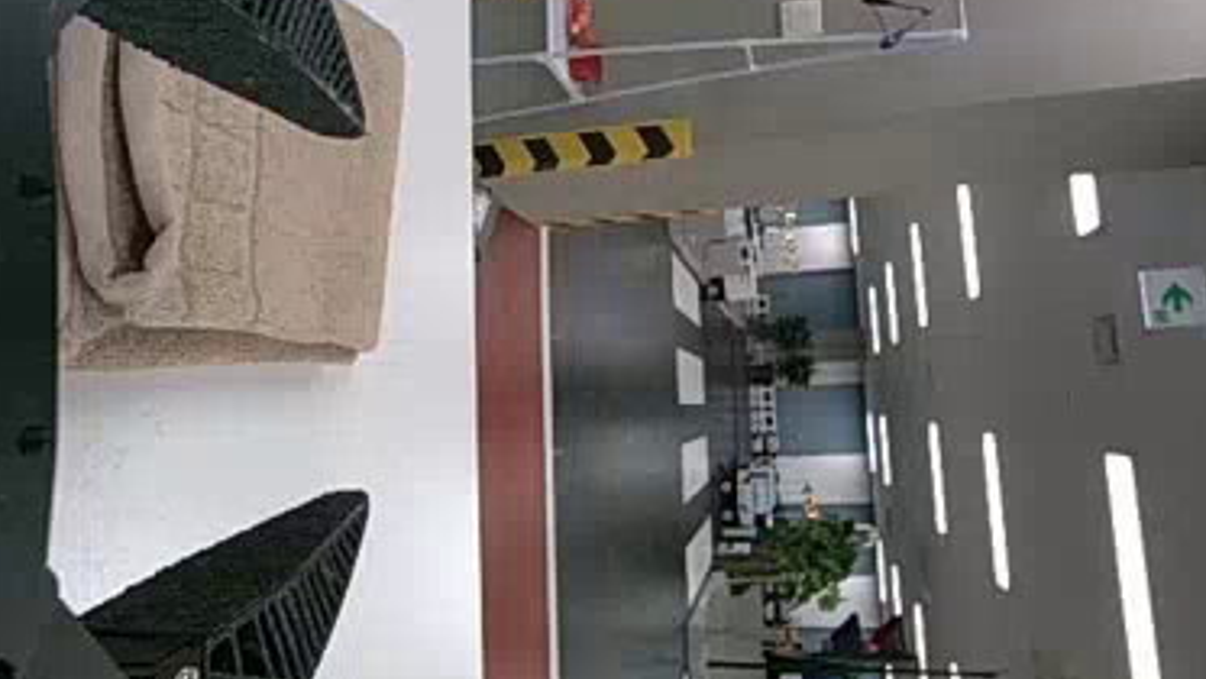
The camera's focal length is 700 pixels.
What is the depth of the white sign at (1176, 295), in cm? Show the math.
Real size ≈ 20.9 cm
Edge pixels: (1174, 270), (1179, 325)
Size in pixels = √((1179 - 1174)² + (325 - 270)²) = 55 px
Depth = focal length × real size / size in pixels = 700 × 20.9 / 55 = 266.0 cm
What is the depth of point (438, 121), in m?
0.54
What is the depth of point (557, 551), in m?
3.19
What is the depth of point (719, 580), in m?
8.01
